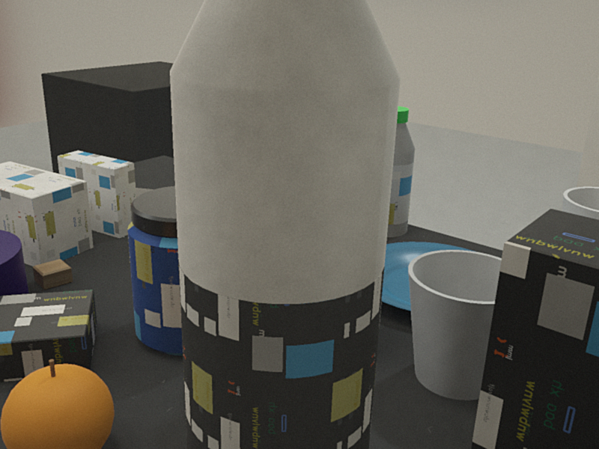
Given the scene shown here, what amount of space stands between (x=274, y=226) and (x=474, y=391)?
0.882ft

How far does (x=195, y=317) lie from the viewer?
25.0 centimetres

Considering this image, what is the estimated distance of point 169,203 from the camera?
1.500ft

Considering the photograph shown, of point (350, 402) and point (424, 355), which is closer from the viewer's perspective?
point (350, 402)

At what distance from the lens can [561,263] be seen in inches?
10.83

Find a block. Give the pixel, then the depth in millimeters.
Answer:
(52,274), 561 millimeters

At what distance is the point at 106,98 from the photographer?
92.88 inches

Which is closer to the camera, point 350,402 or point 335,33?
point 335,33

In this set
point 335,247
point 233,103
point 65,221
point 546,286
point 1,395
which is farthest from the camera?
point 65,221

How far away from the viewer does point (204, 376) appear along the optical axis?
0.26 metres

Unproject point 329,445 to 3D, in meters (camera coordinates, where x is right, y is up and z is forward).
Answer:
(0.013, -0.092, 0.262)

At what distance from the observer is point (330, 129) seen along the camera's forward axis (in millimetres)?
210

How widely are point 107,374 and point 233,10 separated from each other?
1.043ft

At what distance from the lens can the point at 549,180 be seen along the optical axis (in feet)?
13.12

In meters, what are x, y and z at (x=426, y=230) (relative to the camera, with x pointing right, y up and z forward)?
(0.145, -0.007, 0.721)

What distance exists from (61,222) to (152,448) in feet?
0.99

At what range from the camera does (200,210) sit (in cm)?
23.0

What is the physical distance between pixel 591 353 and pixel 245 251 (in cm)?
16.4
